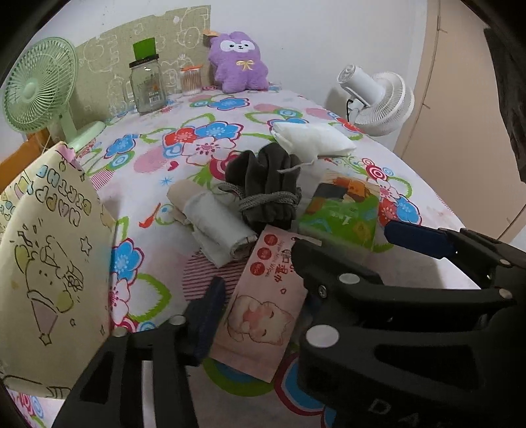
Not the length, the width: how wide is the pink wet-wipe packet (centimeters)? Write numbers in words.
Four centimetres.
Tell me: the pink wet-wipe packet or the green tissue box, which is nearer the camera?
The pink wet-wipe packet.
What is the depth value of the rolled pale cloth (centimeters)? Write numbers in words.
Thirteen centimetres.
